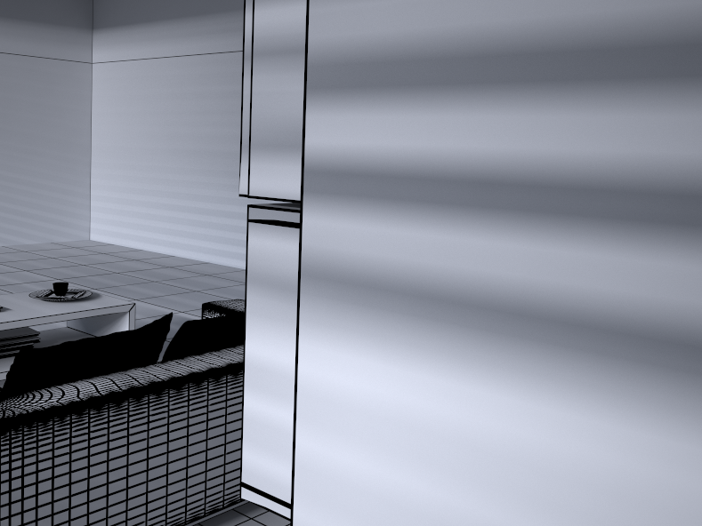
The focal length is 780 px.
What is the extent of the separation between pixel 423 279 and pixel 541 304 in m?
0.11

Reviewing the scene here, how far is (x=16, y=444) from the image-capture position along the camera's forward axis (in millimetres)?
2055

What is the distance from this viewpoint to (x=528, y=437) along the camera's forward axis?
0.60 metres

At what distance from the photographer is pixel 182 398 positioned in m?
2.45

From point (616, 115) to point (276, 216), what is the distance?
569 millimetres

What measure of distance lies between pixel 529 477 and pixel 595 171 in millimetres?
235

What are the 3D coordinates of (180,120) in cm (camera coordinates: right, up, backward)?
(-189, 158, -855)

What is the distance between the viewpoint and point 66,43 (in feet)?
30.6

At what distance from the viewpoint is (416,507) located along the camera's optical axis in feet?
2.23

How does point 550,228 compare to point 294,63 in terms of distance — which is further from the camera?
point 294,63

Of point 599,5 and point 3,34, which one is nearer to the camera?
point 599,5

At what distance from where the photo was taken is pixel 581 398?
22.5 inches

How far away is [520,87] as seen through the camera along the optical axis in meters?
0.58

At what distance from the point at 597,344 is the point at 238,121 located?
25.1 ft

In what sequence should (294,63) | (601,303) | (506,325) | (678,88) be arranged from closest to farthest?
(678,88), (601,303), (506,325), (294,63)

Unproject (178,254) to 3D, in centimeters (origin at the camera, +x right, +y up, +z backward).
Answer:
(-193, 10, -876)

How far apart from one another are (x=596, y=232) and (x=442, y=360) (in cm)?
17

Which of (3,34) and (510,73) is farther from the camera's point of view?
(3,34)

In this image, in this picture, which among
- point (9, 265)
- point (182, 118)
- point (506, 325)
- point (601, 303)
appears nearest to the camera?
point (601, 303)

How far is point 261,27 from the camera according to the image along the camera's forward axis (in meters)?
1.02

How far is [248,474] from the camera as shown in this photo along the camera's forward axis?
111cm

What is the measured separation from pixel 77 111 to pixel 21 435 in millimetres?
8245

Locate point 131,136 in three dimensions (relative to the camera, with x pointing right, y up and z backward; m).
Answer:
(-2.60, 1.50, -9.18)
